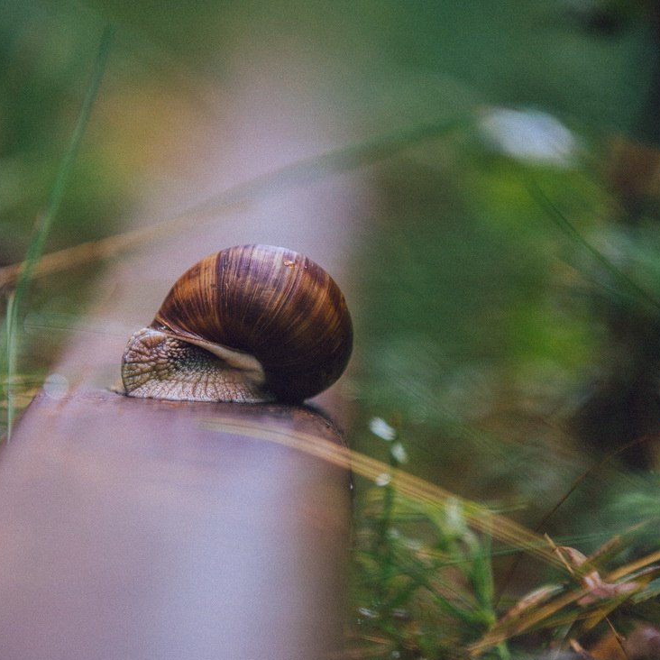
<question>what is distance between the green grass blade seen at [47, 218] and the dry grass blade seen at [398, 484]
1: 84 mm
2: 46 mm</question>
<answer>1</answer>
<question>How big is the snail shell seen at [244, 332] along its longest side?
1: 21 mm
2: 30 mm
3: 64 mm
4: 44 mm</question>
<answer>4</answer>
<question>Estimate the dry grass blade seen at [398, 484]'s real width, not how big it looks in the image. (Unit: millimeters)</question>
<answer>4 mm</answer>
